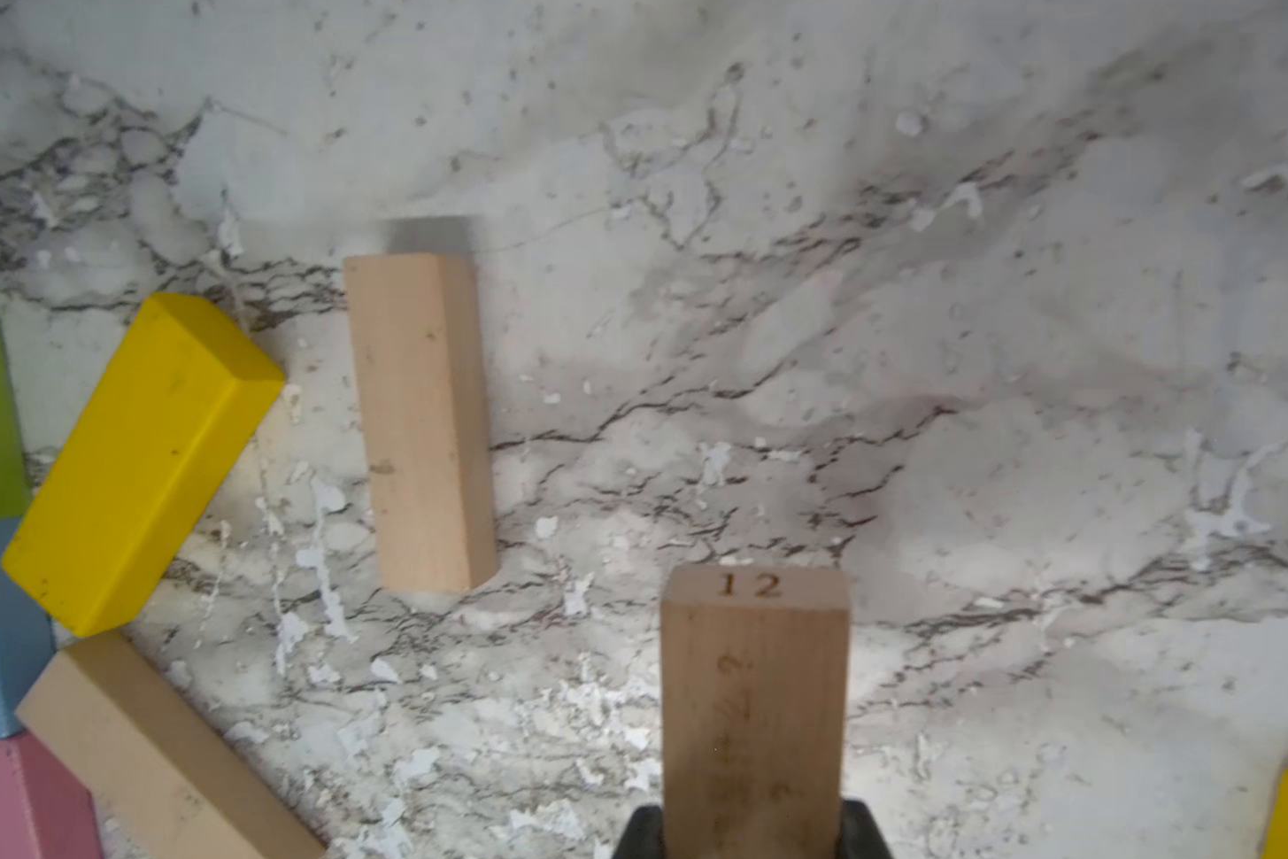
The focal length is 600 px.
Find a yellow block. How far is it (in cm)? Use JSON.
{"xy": [189, 387], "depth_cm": 14.6}
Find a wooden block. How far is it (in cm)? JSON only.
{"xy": [189, 800], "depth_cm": 17.2}
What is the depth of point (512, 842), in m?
0.176
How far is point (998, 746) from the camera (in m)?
0.153
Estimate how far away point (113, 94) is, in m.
0.150
